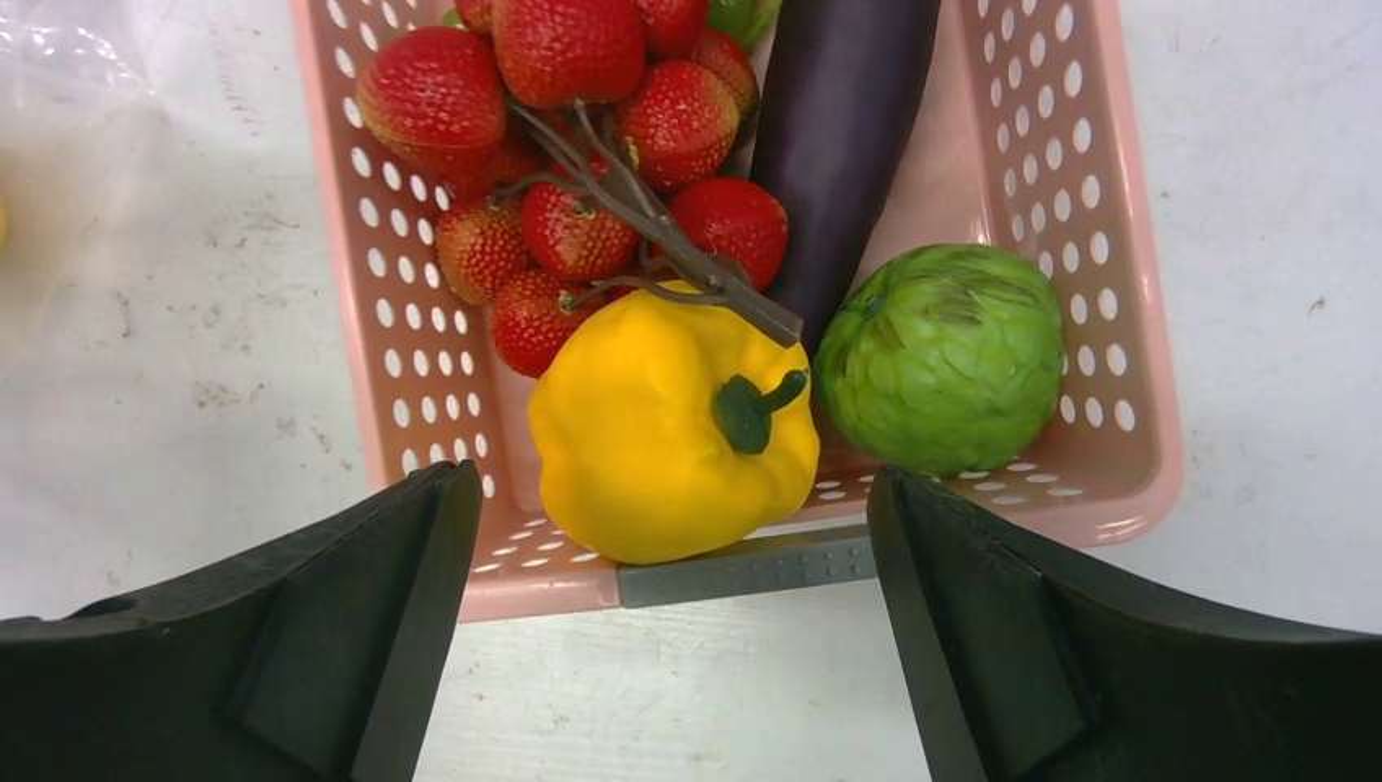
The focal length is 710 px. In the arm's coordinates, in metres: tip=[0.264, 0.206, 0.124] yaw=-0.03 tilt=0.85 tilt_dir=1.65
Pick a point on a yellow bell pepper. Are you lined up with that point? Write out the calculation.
Yellow bell pepper: pixel (668, 408)
Where the gripper would land if lowered straight down: (682, 465)
Gap right in the image ~ -0.003 m
Gap up in the image ~ 0.014 m
Image right, in the arm's axes = (cos(yaw), sin(yaw)) = (cos(-0.03), sin(-0.03)) = (1.000, -0.030)
Image up, in the arm's axes = (-sin(yaw), cos(yaw)) = (0.030, 1.000)
Move = gap right * image right + gap up * image up = -0.003 * (1.000, -0.030) + 0.014 * (0.030, 1.000) = (-0.003, 0.014) m
Goal = tip + move = (0.264, 0.206) + (-0.003, 0.014) = (0.261, 0.220) m
Length of the move = sqrt((-0.003)**2 + 0.014**2) = 0.014 m
Lined up (within 0.02 m)? 0.014 < 0.02, so yes
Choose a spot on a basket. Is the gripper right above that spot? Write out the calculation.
Basket: pixel (1019, 178)
Where the gripper would land if lowered straight down: (682, 465)
Gap right in the image ~ 0.099 m
Gap up in the image ~ 0.084 m
Image right, in the arm's axes = (cos(yaw), sin(yaw)) = (cos(-0.03), sin(-0.03)) = (1.000, -0.030)
Image up, in the arm's axes = (-sin(yaw), cos(yaw)) = (0.030, 1.000)
Move = gap right * image right + gap up * image up = 0.099 * (1.000, -0.030) + 0.084 * (0.030, 1.000) = (0.102, 0.081) m
Goal = tip + move = (0.264, 0.206) + (0.102, 0.081) = (0.366, 0.287) m
Length of the move = sqrt(0.102**2 + 0.081**2) = 0.130 m
Lined up (within 0.02 m)? 0.130 >= 0.02, so no
